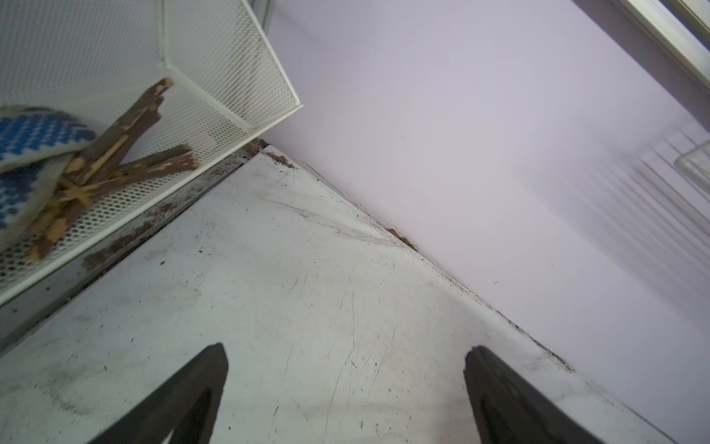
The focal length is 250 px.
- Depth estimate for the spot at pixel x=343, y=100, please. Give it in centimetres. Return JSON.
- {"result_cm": 37.4}
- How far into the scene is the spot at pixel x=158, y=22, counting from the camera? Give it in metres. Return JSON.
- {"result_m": 0.200}
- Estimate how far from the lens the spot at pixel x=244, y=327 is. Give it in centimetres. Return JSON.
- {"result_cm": 27.1}
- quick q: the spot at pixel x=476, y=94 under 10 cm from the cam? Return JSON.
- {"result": false}
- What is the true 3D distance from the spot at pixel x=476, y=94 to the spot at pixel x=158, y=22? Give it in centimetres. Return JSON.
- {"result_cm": 33.3}
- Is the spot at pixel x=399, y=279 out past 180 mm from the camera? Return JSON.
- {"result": true}
